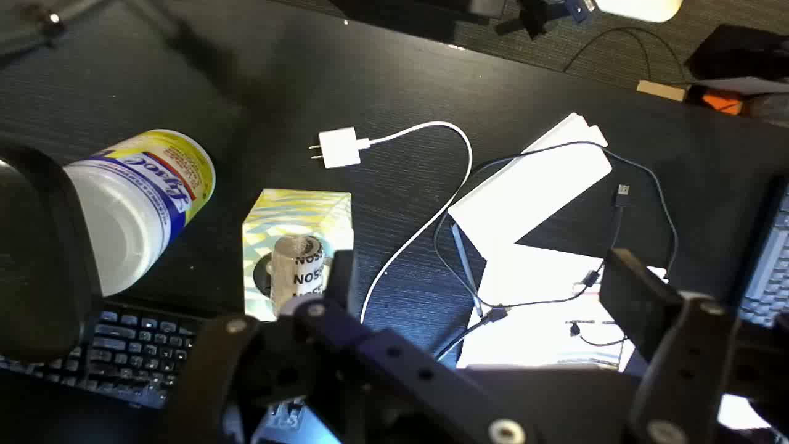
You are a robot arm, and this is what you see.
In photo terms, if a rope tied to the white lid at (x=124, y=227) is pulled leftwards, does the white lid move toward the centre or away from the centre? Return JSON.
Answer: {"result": "away from the centre"}
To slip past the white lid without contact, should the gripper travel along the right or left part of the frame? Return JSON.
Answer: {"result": "right"}
